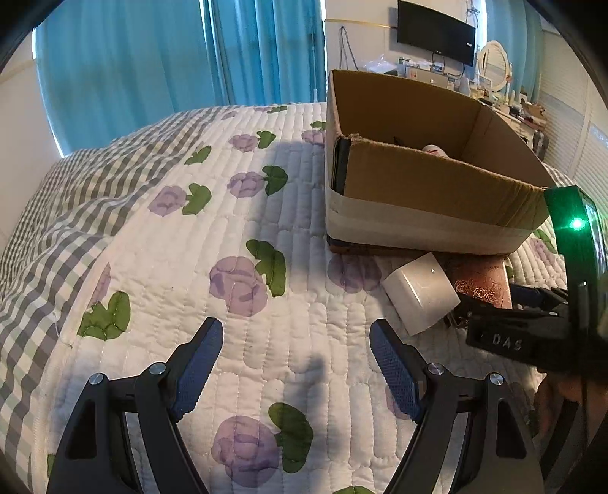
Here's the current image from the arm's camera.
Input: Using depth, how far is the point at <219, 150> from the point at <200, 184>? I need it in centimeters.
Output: about 7.8cm
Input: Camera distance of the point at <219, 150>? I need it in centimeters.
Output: about 26.6cm
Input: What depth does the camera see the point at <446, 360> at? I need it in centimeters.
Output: about 14.6cm
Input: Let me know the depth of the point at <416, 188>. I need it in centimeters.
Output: about 12.7cm
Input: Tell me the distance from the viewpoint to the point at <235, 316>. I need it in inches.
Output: about 5.8in
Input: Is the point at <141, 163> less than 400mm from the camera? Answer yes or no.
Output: yes
